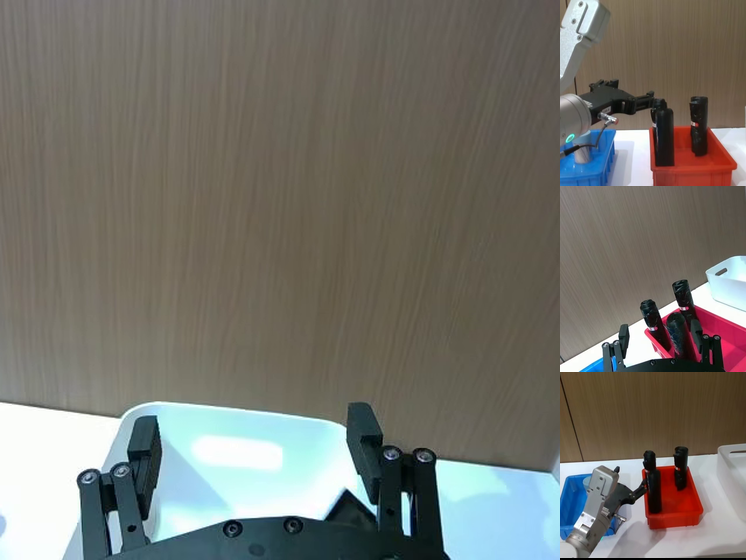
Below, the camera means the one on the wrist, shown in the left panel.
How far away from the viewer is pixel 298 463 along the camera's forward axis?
39.7 cm

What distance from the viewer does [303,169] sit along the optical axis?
413 millimetres

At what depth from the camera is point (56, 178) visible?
0.417m

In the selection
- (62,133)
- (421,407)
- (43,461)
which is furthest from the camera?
(421,407)

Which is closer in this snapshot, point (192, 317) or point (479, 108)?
point (479, 108)

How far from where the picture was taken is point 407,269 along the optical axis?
44.7 cm

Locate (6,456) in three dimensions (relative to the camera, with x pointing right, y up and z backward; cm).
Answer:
(-28.0, -18.1, -44.6)

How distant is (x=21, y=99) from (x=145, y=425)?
0.370 metres

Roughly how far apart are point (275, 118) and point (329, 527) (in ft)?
1.146

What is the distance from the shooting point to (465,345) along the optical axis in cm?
47.8

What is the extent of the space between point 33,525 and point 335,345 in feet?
1.064

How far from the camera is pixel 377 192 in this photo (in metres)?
0.420

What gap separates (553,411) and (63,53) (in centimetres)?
59.2

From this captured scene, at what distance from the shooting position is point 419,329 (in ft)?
1.548

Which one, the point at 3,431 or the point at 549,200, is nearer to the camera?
the point at 549,200

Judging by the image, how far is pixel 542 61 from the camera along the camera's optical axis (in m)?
0.378

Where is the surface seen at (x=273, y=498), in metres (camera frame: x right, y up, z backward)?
(-0.006, -0.195, -0.408)

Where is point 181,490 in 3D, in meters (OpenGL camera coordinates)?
(-0.088, -0.189, -0.405)

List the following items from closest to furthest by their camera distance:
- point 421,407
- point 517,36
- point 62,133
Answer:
point 517,36 → point 62,133 → point 421,407

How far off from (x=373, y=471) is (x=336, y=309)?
0.330 meters

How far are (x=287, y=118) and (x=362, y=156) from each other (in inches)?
2.88

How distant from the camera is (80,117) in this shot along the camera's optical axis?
0.396 meters

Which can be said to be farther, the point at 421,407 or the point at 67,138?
the point at 421,407
